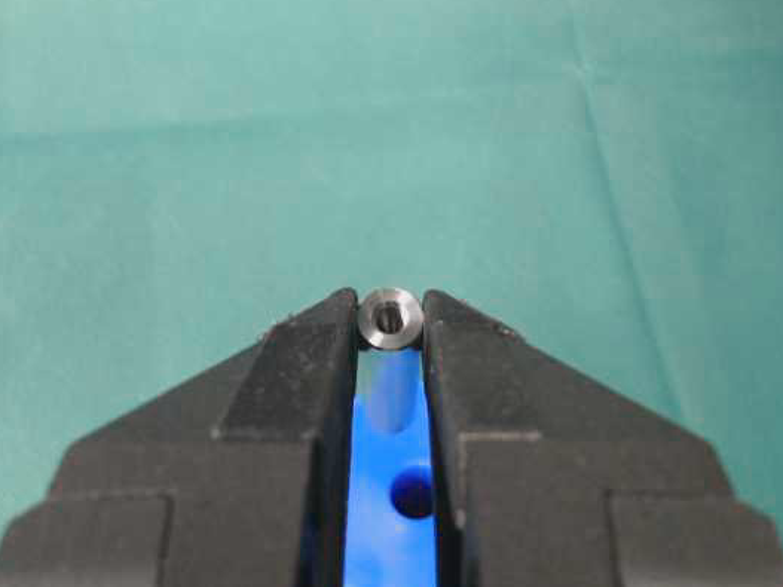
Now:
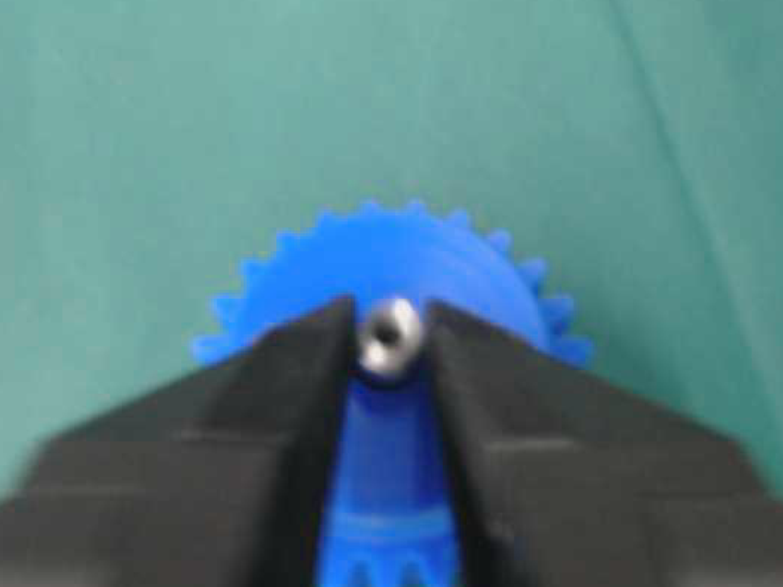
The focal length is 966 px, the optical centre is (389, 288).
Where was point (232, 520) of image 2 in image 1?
on the gripper
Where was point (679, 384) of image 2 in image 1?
hidden
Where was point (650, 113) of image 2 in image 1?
[627, 300]
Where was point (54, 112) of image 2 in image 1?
[163, 269]
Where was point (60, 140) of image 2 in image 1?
[167, 292]
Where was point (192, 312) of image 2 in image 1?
hidden
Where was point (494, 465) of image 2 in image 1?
on the gripper
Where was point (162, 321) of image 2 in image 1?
hidden
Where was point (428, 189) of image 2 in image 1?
hidden
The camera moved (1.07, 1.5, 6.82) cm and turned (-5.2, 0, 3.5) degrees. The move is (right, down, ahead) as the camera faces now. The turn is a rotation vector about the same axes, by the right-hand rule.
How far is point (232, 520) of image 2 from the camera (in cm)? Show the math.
In image 1: it moves with the camera, so can't triangulate
Depth ≈ 8.7 cm
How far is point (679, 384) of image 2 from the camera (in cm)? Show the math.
In image 1: hidden, so can't triangulate
Depth ≈ 21.3 cm
